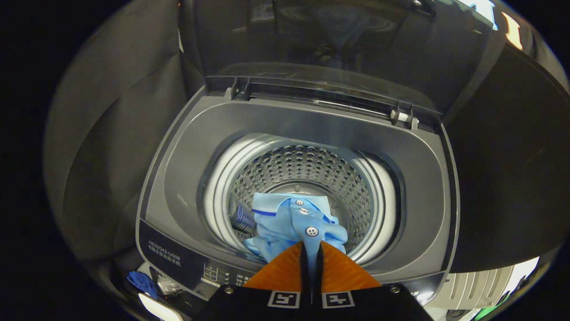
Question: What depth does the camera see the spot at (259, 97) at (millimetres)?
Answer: 220 millimetres

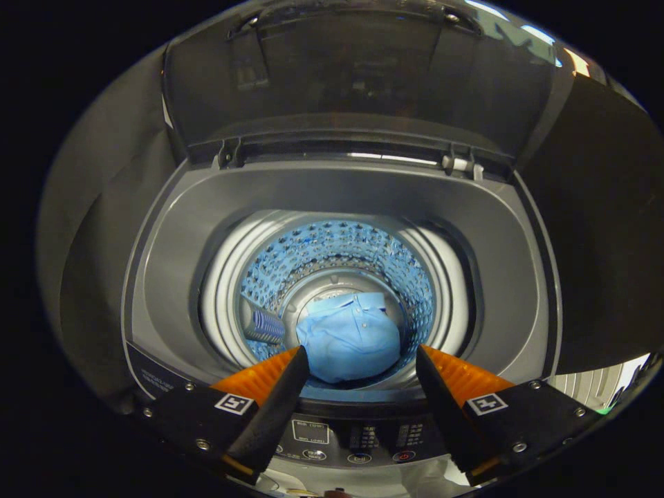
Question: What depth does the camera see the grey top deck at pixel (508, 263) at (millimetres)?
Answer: 135 millimetres

